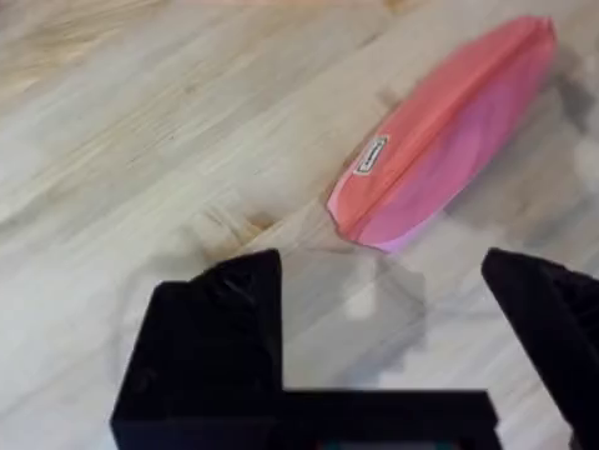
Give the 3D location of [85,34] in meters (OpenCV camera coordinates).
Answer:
(-0.196, -0.174, 0.409)

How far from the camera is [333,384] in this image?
39.1 cm

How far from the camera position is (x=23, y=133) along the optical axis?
1.284 ft

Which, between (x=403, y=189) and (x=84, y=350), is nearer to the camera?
(x=403, y=189)

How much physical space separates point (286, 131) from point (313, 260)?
12.0cm

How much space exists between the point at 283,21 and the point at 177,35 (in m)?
0.10

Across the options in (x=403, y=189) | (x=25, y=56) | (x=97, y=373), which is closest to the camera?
(x=403, y=189)

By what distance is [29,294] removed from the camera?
37.3cm

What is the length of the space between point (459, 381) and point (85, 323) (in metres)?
0.33

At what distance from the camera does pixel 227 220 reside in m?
0.40

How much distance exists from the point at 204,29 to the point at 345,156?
0.18m

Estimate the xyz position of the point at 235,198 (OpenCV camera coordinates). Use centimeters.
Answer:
(-5.8, -2.4, 40.4)

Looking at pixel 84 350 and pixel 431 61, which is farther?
pixel 431 61

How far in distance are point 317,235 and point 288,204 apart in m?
0.04

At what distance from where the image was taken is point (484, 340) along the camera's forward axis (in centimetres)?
41.1

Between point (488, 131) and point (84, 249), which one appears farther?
point (84, 249)

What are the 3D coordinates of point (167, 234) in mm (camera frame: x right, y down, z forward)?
(-115, 8, 393)

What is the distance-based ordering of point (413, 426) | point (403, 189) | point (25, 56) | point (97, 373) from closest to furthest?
1. point (413, 426)
2. point (403, 189)
3. point (97, 373)
4. point (25, 56)

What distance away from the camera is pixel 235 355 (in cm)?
13.7

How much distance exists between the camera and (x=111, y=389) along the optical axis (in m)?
0.37

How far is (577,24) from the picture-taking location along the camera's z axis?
46.2 cm

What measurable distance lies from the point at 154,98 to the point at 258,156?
0.358ft

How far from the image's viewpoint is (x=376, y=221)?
1.223 ft
